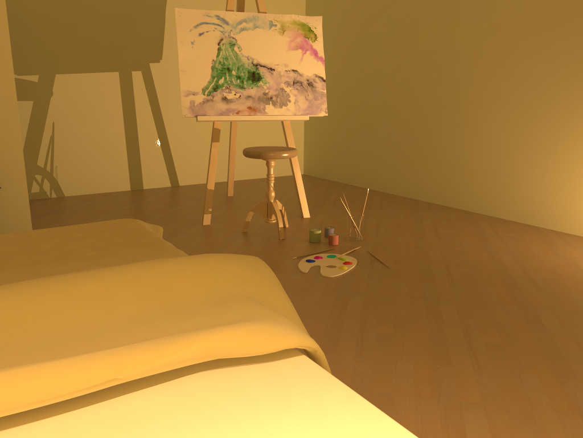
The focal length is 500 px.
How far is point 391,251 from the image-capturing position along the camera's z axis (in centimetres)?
294

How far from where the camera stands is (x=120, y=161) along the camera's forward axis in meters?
4.68

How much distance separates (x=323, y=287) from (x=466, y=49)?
2.47 metres

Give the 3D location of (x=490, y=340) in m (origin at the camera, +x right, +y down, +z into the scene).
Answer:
(0.74, 0.45, 1.87)

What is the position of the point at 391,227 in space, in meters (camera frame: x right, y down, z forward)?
(0.69, 0.06, 3.47)

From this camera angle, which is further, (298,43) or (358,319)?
(298,43)

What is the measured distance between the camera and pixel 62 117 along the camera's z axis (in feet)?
14.2

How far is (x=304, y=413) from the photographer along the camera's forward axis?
80 centimetres

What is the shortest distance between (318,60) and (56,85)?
226cm

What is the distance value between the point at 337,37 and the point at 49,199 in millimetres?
3114

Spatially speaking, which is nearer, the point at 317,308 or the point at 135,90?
the point at 317,308

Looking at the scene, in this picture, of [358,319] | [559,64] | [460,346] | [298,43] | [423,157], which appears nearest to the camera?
[460,346]

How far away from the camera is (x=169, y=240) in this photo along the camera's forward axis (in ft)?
10.2

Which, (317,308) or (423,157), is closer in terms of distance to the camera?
(317,308)

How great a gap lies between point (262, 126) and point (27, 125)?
2.26 meters

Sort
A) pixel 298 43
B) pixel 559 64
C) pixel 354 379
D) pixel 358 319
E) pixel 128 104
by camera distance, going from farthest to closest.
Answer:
1. pixel 128 104
2. pixel 298 43
3. pixel 559 64
4. pixel 358 319
5. pixel 354 379

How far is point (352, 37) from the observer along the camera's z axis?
16.0ft

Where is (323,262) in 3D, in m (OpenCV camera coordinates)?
(0.17, 0.23, 2.72)

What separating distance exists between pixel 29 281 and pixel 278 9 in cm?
482

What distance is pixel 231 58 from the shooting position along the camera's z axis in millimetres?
3480

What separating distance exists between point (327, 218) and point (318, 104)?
0.83 meters

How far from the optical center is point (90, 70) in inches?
173

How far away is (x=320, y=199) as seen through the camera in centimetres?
440
